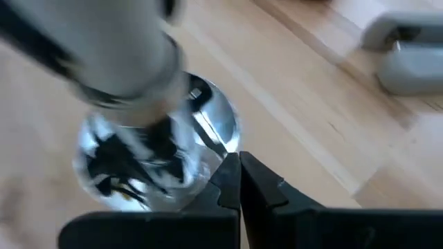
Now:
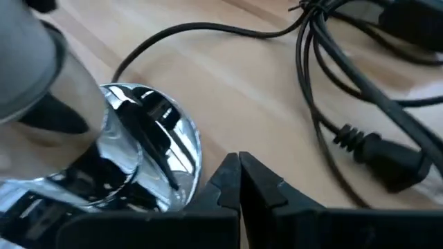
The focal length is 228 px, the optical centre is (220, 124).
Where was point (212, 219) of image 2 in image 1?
on the gripper
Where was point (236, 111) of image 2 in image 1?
[249, 112]
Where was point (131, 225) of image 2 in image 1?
on the gripper
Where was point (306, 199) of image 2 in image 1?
on the gripper
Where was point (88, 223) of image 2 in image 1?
on the gripper
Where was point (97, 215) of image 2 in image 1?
on the gripper
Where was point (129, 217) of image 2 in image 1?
on the gripper
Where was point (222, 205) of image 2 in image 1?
on the gripper
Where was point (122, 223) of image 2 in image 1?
on the gripper
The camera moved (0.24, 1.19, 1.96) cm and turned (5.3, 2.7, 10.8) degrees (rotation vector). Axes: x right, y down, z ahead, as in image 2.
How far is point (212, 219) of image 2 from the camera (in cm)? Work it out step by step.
In image 1: it moves with the camera, so can't triangulate
Estimated depth ≈ 3.5 cm
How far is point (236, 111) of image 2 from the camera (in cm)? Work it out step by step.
In image 1: (249, 112)
Lens distortion: small
Without the rotation = (249, 112) rotated by (-5.3, -2.7, -10.8) degrees = (237, 129)
Disparity in y = 129 - 111 = 18 px
Pixels from centre = 129 - 124 = 5 px
Depth = (focal length * move down - pixels from centre * move ahead) / disparity = (228 * 1.19 - 5 * 1.96) / 18 = (271.32 - 9.8) / 18 = 261.52 / 18 = 14.5 cm
